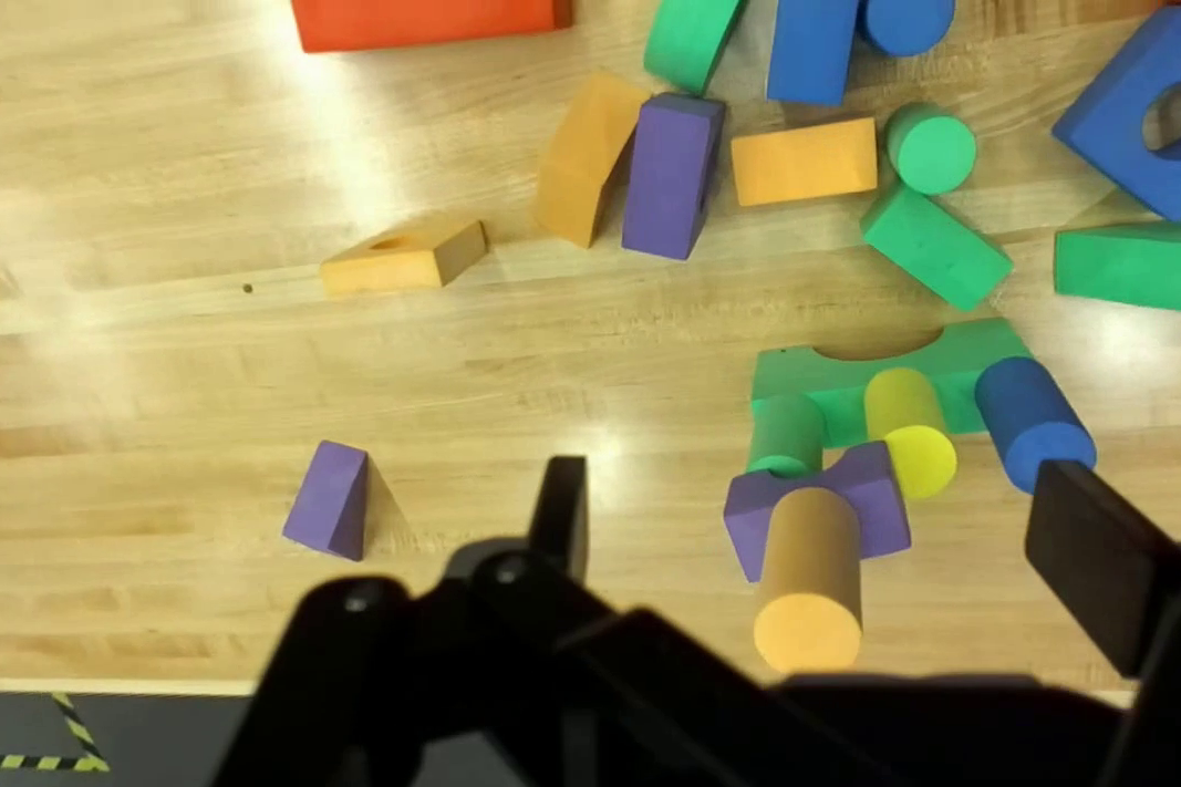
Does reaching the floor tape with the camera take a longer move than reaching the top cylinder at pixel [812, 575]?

Yes.

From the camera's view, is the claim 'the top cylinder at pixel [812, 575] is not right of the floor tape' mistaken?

Yes.

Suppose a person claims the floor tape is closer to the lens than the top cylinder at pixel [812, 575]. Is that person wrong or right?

Wrong.

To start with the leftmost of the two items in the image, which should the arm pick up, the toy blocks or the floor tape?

The floor tape.

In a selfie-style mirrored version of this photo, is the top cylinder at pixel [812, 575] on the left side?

Yes.

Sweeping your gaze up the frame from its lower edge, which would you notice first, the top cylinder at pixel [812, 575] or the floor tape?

The floor tape.

